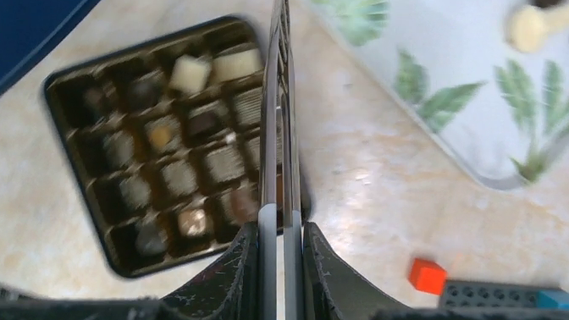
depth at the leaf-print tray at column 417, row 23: 338 mm
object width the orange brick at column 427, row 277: 32 mm
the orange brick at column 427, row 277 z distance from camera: 351 mm
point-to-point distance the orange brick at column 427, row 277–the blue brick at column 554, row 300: 126 mm
